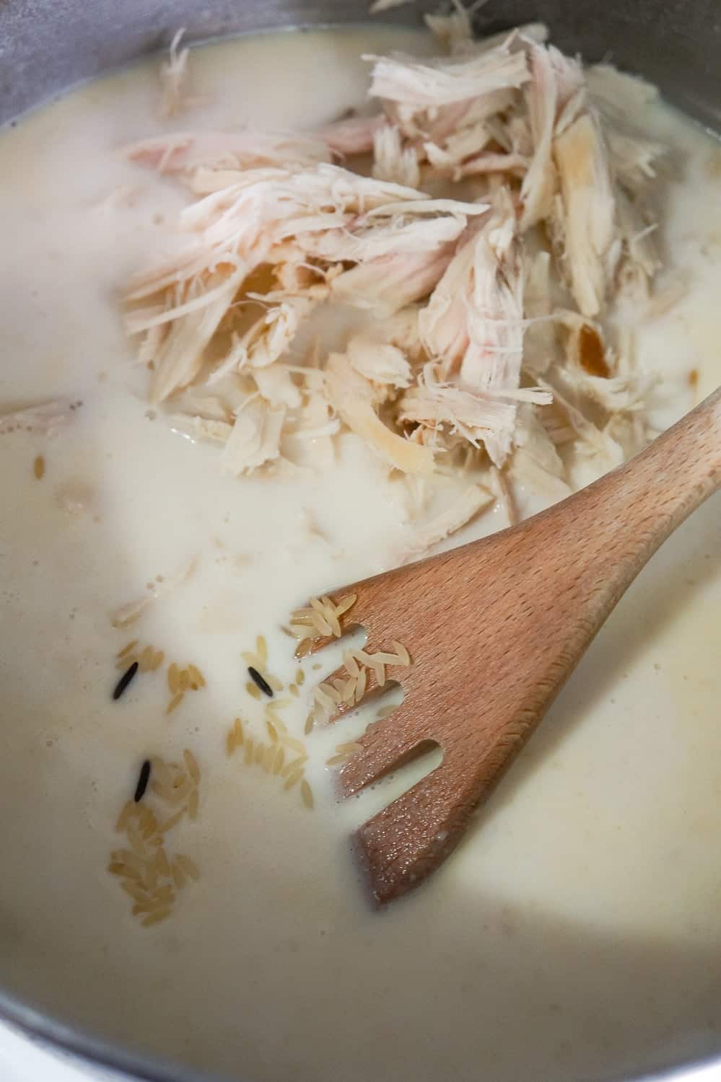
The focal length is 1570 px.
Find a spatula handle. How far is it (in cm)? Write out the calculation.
Pixel: (530, 635)
Edge pixels: (361, 860), (717, 393)
Size in the image = √((717 - 361)² + (860 - 393)²) = 587 px
Physical size ≈ 12.5 cm
Depth = focal length × physical size / size in the image = 1570 × 12.5 / 587 = 33.4 cm
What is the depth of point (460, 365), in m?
0.371
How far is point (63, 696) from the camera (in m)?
0.346
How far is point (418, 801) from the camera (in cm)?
32.9
